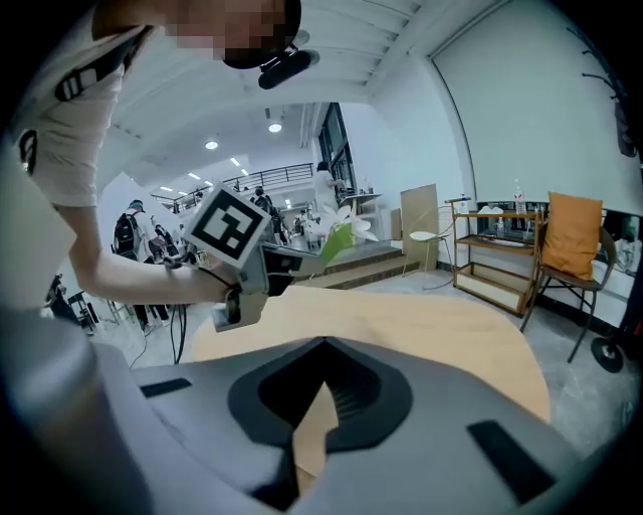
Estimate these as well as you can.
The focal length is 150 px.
Question: the camera and pixel 300,300 more than 4 ft apart? Return a boolean.
Answer: false

Question: From where this photo was taken, how far away is pixel 403,224, in feet? Number only.
Answer: 6.7

Question: Need depth of pixel 447,228 from the camera. In feet, please. Number only.
Answer: 4.2

Question: Based on this photo, what's the distance between pixel 379,216 and pixel 435,147, in feet? Number only.
Answer: 4.1

Question: Find the distance between pixel 434,150 and the camera. In feet, please. Number only.
Answer: 4.0

Question: Give me the range from the camera to pixel 379,216. In feet, please. Number only.
Answer: 7.5

Question: Is pixel 367,302 nearer to the point the photo was taken from than pixel 435,147? Return a boolean.
Answer: true

